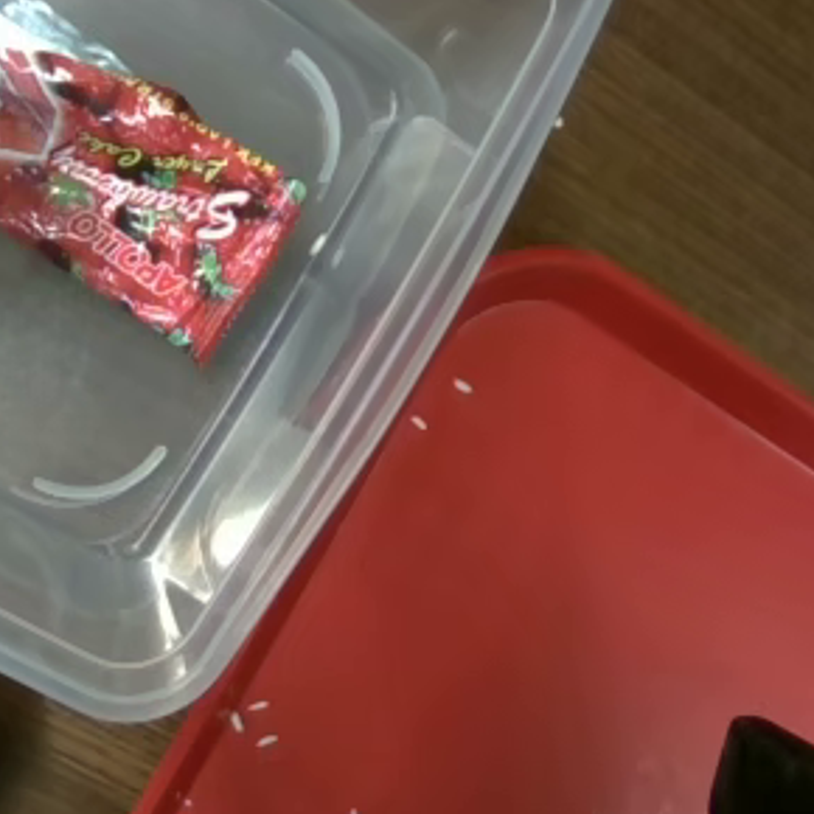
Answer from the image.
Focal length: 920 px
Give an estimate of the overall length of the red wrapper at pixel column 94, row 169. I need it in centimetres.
7.9 centimetres.

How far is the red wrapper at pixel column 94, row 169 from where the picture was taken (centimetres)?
23.4 centimetres.

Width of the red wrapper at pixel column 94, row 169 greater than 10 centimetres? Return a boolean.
False

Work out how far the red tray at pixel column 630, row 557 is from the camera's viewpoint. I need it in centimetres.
29.4 centimetres.

